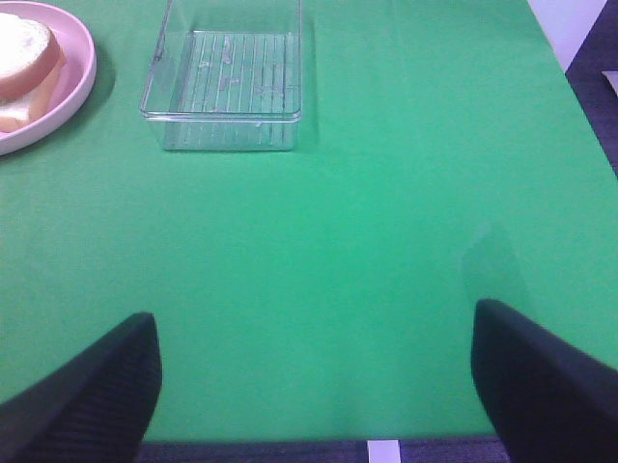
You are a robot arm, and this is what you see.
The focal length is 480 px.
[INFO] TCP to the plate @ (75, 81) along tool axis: 389 mm
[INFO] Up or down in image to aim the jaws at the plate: Up
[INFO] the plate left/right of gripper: Left
